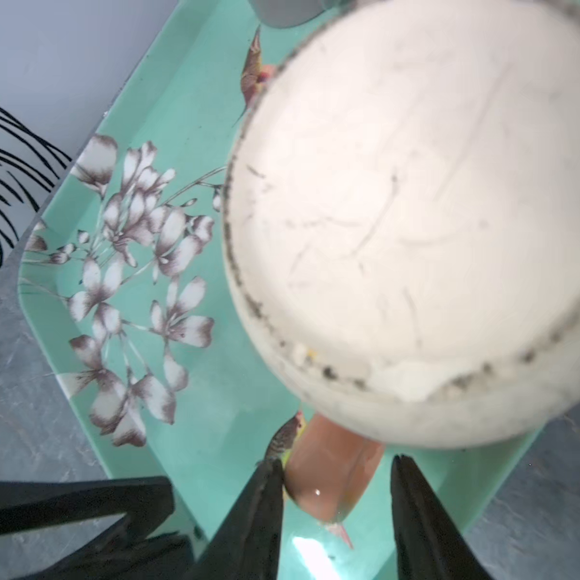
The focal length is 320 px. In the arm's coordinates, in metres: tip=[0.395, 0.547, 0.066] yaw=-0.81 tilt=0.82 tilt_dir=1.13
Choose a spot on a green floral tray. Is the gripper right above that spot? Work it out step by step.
Green floral tray: at (181, 403)
Spot straight below the gripper: (334, 473)
Offset right in the image ~ -0.106 m
Offset up in the image ~ 0.015 m
Image right, in the arm's axes = (cos(yaw), sin(yaw)) = (cos(-0.81), sin(-0.81)) = (0.689, -0.724)
Image up, in the arm's axes = (-sin(yaw), cos(yaw)) = (0.724, 0.689)
Move = offset right * image right + offset up * image up = -0.106 * (0.689, -0.724) + 0.015 * (0.724, 0.689) = (-0.062, 0.087) m
Goal = tip + move = (0.395, 0.547) + (-0.062, 0.087) = (0.333, 0.634) m
Length of the move = sqrt((-0.062)**2 + 0.087**2) = 0.107 m
Lined up (within 0.02 m)? 0.107 >= 0.02, so no
